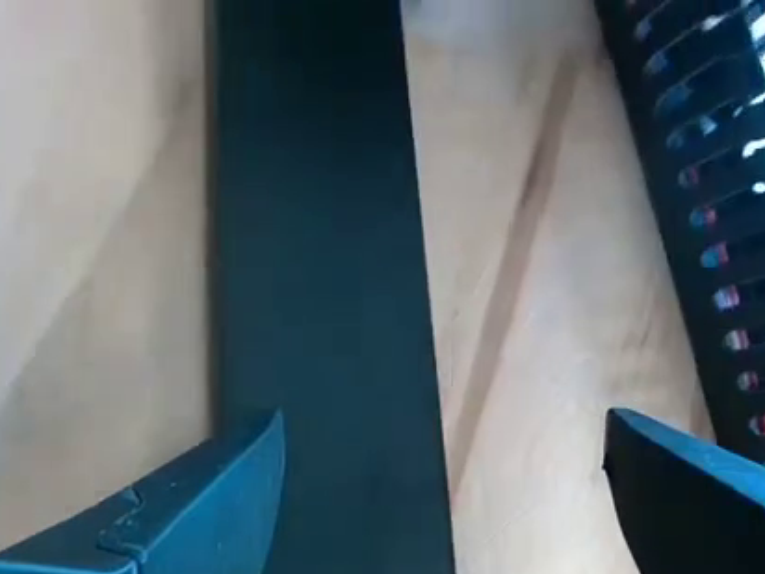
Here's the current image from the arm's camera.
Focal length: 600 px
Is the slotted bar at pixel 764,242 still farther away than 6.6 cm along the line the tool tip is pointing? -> Yes
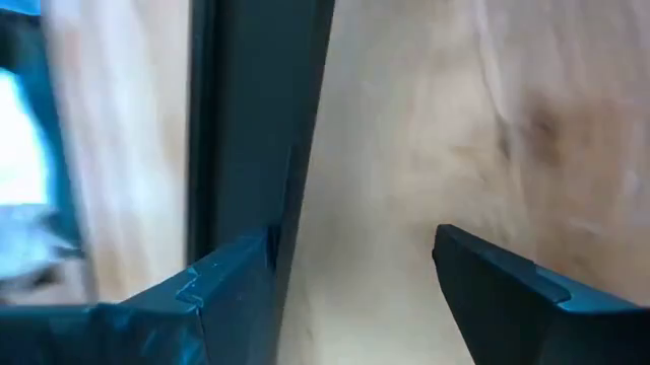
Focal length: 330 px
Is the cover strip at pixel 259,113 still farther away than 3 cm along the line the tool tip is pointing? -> Yes
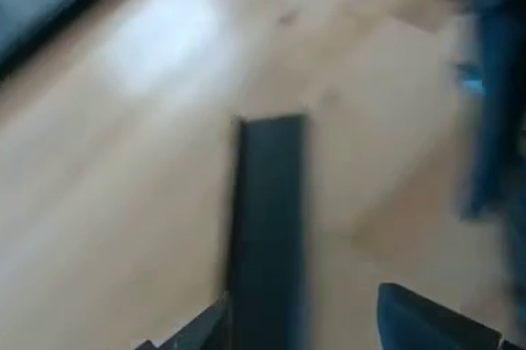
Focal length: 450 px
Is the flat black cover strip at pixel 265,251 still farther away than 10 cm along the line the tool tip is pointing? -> Yes
